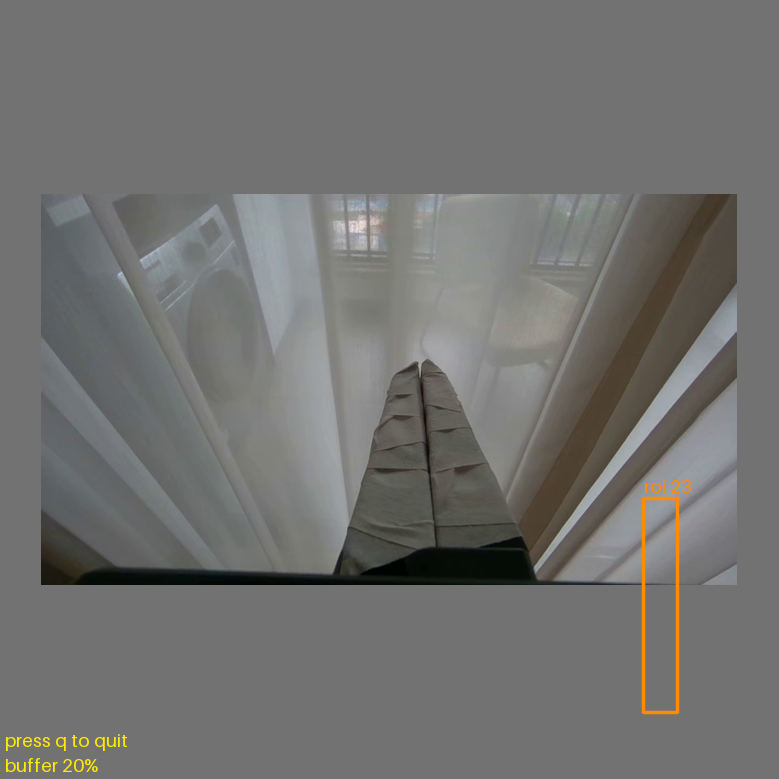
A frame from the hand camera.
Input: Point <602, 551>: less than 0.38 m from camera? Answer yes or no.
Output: no
